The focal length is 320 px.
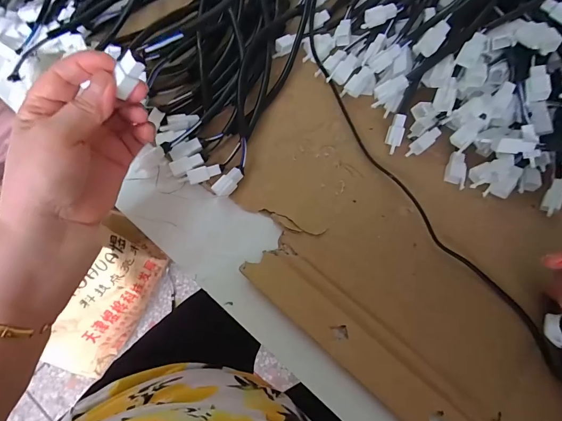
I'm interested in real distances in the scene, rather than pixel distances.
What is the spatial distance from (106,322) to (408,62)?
2.970 ft

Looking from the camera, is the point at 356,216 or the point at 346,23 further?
the point at 346,23

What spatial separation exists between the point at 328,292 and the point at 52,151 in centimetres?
22.2

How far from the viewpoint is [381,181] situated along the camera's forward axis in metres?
0.312

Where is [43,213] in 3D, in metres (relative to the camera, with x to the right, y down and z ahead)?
(-0.148, 0.002, 0.201)

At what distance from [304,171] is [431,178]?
0.416 feet

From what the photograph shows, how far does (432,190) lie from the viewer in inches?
12.50

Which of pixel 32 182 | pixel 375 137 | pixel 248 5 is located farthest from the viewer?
pixel 248 5

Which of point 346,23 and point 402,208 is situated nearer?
point 402,208

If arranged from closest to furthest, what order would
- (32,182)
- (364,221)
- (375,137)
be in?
(32,182) < (364,221) < (375,137)

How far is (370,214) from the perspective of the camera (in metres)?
0.302

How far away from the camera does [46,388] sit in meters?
0.913

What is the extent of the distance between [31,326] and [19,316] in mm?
10

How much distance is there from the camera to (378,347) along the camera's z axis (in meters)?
0.261

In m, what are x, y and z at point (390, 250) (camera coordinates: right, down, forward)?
(0.098, 0.036, 0.291)

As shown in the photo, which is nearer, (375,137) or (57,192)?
(57,192)

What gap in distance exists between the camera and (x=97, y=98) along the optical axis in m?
0.208

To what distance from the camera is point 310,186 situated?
0.311 metres

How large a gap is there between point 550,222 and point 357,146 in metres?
0.195

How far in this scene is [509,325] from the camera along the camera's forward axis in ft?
0.859

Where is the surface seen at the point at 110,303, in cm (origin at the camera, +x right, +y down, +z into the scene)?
(-44.2, 24.3, 84.2)

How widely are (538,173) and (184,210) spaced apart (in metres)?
0.344

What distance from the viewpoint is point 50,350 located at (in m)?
0.828
